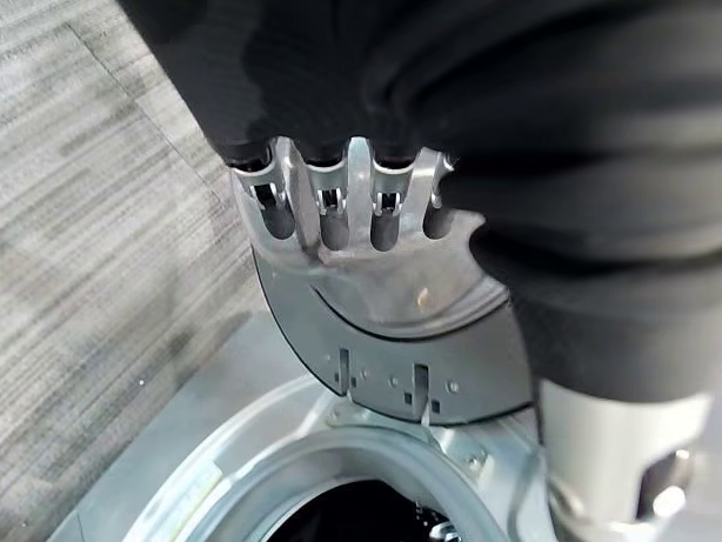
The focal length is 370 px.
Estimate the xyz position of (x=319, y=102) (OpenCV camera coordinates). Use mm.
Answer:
(-8, -32, 72)

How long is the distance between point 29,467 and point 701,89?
0.661 m

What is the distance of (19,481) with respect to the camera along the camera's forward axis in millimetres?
442

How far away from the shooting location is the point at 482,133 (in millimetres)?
57

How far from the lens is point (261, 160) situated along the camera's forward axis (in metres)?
0.120

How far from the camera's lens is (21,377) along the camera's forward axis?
1.473 ft

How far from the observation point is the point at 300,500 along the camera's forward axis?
1.191ft

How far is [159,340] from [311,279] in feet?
1.056

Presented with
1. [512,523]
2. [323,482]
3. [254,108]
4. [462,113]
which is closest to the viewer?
[462,113]

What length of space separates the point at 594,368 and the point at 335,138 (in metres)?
0.067

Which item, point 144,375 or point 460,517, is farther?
point 144,375

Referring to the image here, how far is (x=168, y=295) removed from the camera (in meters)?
0.549

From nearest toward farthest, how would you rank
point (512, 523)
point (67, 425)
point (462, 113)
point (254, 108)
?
point (462, 113) → point (254, 108) → point (512, 523) → point (67, 425)

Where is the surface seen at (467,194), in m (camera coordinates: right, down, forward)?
(0.019, -0.013, 0.066)

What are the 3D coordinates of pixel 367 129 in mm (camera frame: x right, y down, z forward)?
(1, -29, 78)

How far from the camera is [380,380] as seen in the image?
11.78 inches

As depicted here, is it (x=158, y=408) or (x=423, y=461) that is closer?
(x=423, y=461)

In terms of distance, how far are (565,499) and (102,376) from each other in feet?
1.912

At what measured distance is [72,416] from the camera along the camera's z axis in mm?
476

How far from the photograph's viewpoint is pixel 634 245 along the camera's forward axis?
0.051 metres

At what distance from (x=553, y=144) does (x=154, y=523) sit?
464 millimetres

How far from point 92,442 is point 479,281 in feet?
1.807

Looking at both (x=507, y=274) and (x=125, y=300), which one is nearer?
(x=507, y=274)
